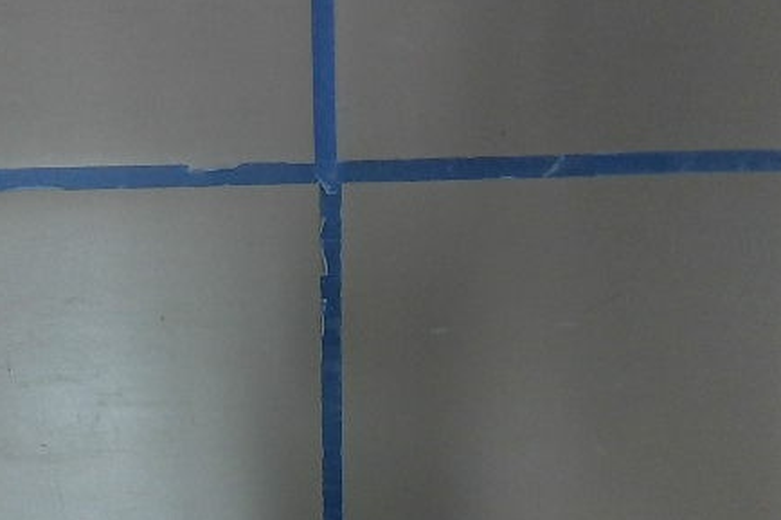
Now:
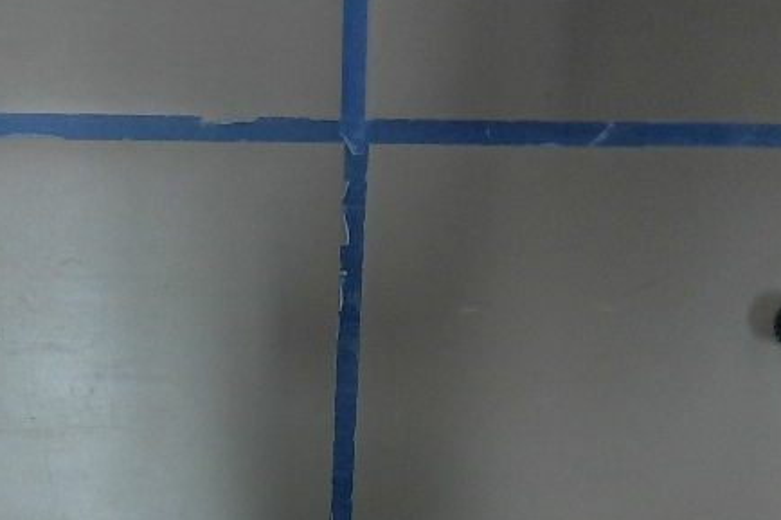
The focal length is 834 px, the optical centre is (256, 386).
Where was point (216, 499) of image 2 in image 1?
[216, 514]
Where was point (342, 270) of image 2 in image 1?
[322, 298]
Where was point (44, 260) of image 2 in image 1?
[50, 299]
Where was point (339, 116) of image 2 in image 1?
[313, 159]
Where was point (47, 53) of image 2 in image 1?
[48, 114]
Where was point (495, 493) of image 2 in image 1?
[476, 501]
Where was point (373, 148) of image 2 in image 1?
[345, 187]
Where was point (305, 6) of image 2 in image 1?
[278, 63]
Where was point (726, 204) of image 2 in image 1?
[674, 224]
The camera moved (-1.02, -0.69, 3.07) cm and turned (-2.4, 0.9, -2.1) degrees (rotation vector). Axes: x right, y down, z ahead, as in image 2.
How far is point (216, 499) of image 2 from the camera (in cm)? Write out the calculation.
Match in image 1: (216, 514)
Lens distortion: small
With the camera's turn undone = (216, 514) rotated by (2.4, -0.9, 2.1) degrees = (199, 477)
Shift in y = 477 - 499 = -22 px
Pixels from centre = 477 - 386 = 91 px
Depth = (focal length * move down - pixels from centre * move ahead) / shift = (834 * (-0.69) - 91 * 3.07) / (-22) = (-575.46 - 279.37) / (-22) = -854.83 / (-22) = 38.9 cm
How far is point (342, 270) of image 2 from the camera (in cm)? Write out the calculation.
Match in image 1: (322, 298)
Lens distortion: small
With the camera's turn undone = (322, 298) rotated by (2.4, -0.9, 2.1) degrees = (313, 265)
Shift in x = 313 - 342 = -29 px
Pixels from centre = 313 - 256 = 57 px
Depth = (focal length * move right - pixels from centre * move ahead) / shift = (834 * (-1.02) - 57 * 3.07) / (-29) = (-850.68 - 174.99) / (-29) = -1025.67 / (-29) = 35.4 cm
